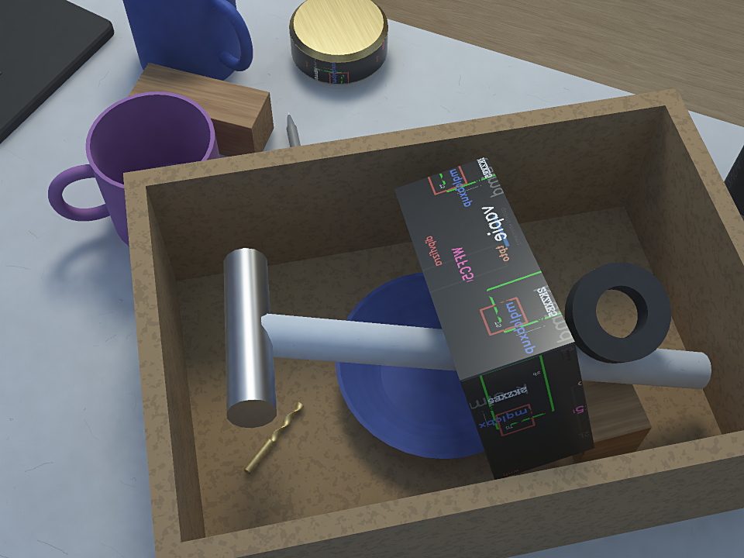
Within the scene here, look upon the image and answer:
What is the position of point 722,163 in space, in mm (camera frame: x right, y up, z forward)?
(288, 95, 765)

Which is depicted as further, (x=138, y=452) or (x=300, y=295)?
(x=300, y=295)

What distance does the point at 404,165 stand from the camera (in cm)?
63.5

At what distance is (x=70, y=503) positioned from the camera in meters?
0.611

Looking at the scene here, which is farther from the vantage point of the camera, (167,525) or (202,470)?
(202,470)

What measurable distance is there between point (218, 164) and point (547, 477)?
286 millimetres

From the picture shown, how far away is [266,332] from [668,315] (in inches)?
9.61

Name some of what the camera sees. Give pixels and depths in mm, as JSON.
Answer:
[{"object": "box", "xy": [497, 319], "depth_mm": 506}]

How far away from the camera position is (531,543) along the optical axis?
577 mm

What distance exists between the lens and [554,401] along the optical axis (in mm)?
514

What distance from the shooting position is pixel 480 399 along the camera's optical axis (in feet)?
1.638

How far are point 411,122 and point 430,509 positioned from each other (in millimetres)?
389

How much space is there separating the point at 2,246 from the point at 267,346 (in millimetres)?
308

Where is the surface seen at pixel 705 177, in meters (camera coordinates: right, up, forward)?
(0.217, 0.066, 0.605)

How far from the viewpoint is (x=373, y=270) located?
0.704m

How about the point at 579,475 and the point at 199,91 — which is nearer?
the point at 579,475

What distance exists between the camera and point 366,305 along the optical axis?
2.173ft

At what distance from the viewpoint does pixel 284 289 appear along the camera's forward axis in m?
0.694
